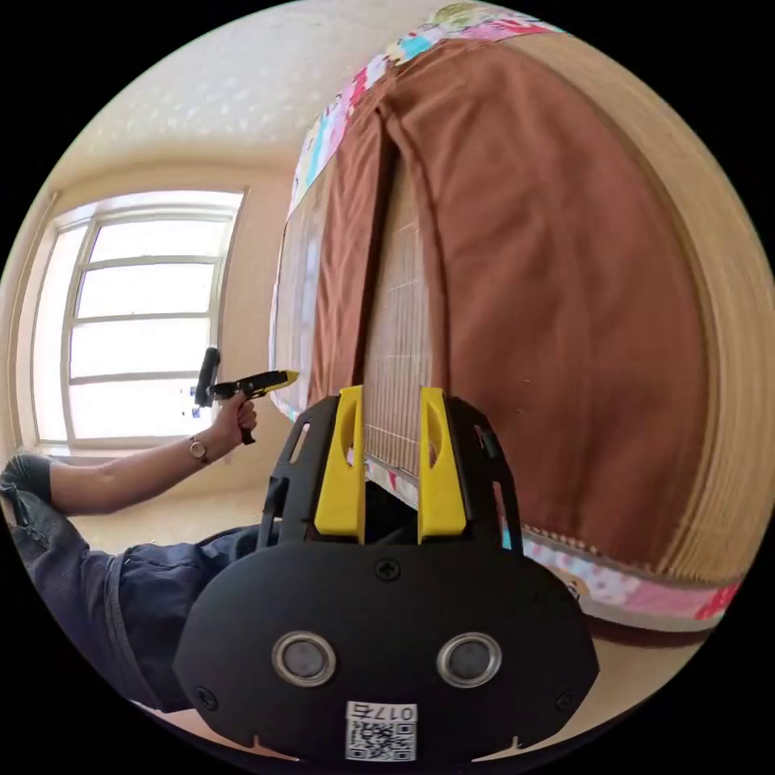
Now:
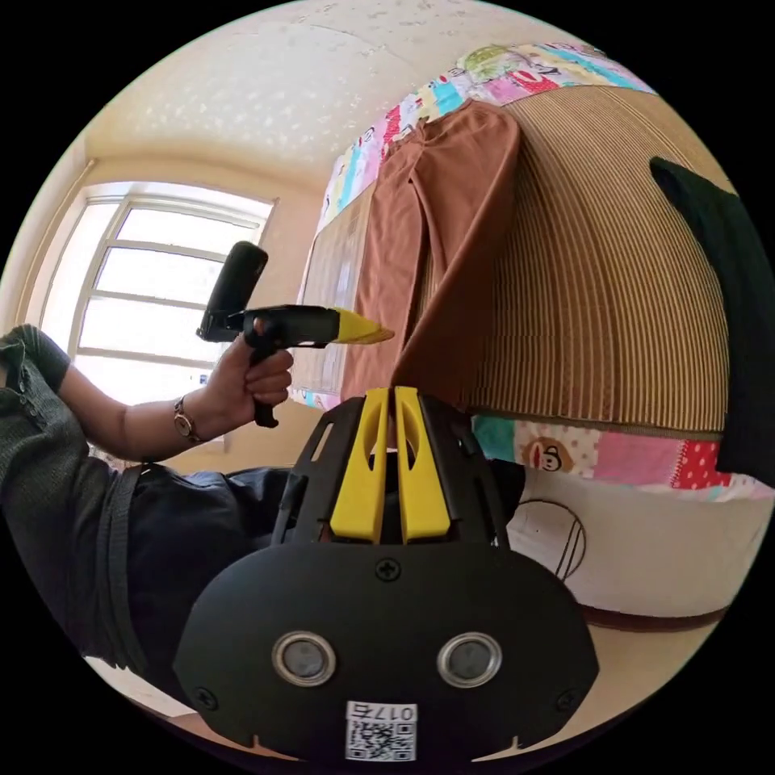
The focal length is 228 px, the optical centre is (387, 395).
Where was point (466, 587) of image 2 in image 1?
on the gripper
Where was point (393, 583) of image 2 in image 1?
on the gripper
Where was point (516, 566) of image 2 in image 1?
on the gripper
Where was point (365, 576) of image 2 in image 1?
on the gripper
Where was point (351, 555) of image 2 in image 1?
on the gripper
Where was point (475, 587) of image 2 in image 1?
on the gripper
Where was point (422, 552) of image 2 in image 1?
on the gripper
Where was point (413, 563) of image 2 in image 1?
on the gripper
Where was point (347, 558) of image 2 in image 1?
on the gripper
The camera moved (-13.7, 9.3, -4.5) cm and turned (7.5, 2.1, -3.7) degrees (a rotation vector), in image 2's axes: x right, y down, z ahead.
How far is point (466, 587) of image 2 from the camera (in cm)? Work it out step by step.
Same point in image 1: it moves with the camera, so can't triangulate
Estimated depth ≈ 4.0 cm
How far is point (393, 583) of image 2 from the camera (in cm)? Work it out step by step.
Same point in image 1: it moves with the camera, so can't triangulate
Estimated depth ≈ 4.2 cm
